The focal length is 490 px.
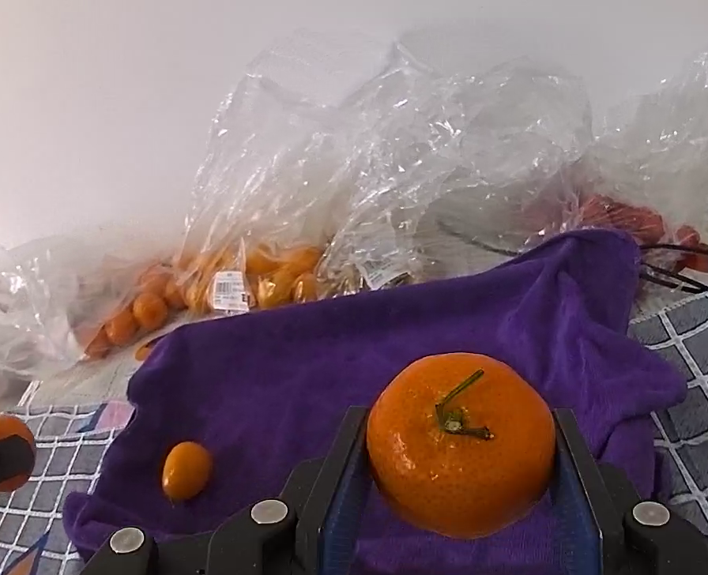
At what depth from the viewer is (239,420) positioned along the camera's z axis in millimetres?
344

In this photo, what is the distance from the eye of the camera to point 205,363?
394mm

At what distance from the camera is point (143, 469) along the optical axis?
31.0 cm

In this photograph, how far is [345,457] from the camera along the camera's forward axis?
0.307 ft

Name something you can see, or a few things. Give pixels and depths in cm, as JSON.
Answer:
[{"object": "stemmed glossy mandarin", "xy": [461, 445], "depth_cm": 8.9}]

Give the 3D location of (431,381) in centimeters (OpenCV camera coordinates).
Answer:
(1.6, 2.0, 10.2)

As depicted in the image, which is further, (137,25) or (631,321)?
(137,25)

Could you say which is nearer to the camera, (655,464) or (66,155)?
(655,464)

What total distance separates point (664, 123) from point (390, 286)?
0.940 feet

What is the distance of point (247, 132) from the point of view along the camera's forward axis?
41.5 centimetres

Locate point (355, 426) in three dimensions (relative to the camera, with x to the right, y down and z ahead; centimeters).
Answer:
(0.0, 3.1, 10.5)

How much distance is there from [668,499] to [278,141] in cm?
40.6

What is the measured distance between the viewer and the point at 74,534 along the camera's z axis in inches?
9.90

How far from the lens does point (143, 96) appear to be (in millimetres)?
481

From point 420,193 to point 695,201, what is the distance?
25.3 centimetres

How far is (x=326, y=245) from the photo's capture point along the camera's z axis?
0.46 metres

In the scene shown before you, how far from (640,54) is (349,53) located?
0.942 ft

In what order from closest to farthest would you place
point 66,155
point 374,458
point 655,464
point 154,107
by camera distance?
point 374,458 → point 655,464 → point 154,107 → point 66,155
